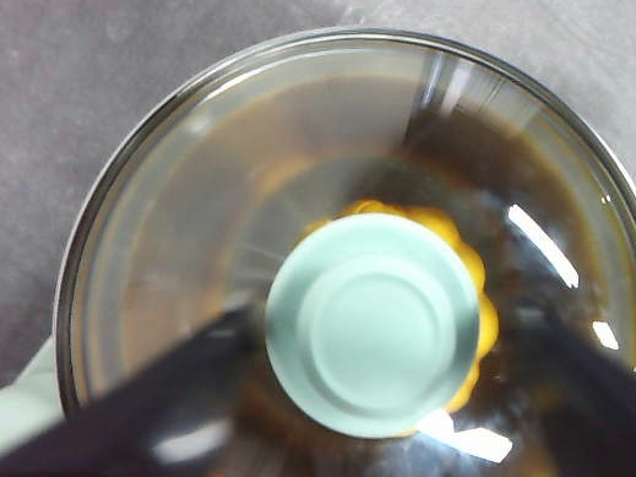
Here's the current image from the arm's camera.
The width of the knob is 4.3 centimeters.
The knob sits 10.2 centimeters from the camera.
